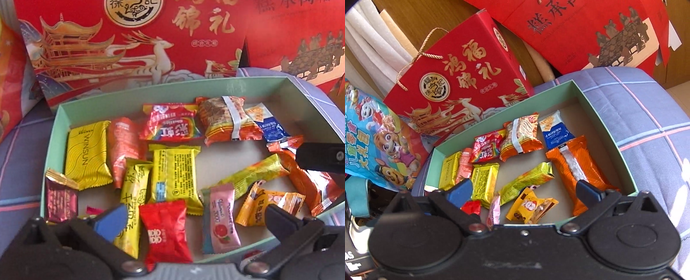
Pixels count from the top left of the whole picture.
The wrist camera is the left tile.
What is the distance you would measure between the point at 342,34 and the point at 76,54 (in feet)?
2.060

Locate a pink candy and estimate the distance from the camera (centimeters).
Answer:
(219,224), 20.0 centimeters

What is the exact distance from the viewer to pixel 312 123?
28.5 centimetres

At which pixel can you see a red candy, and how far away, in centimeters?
(165, 232), 19.3 centimeters

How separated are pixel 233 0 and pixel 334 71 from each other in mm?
492

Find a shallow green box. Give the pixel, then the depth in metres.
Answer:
(163,91), 0.307 metres

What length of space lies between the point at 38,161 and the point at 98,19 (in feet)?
0.724

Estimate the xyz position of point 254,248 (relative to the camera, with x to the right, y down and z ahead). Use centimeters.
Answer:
(6.9, 9.3, 15.7)

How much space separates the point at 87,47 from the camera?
0.255 meters

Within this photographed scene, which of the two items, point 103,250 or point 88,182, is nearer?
point 103,250

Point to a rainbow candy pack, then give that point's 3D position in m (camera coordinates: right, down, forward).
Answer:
[170,127], at (-0.003, -0.017, 0.290)

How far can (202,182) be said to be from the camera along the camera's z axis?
0.254 meters

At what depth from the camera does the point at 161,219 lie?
0.203 m

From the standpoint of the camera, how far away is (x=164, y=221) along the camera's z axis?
0.200 m

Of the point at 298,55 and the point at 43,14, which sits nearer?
the point at 43,14

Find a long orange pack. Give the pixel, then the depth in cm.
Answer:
(311, 183), 22.3 cm

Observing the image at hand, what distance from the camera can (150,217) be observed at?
20.5 centimetres

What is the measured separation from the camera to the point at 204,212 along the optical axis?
21.9cm

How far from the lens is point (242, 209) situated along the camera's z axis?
21.3 centimetres

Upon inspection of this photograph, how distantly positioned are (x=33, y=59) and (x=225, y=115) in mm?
285

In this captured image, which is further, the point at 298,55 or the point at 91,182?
the point at 298,55

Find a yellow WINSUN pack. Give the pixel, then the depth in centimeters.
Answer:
(87,156), 25.8 centimeters

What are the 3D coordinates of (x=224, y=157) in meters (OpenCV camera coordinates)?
(0.069, 0.023, 0.278)
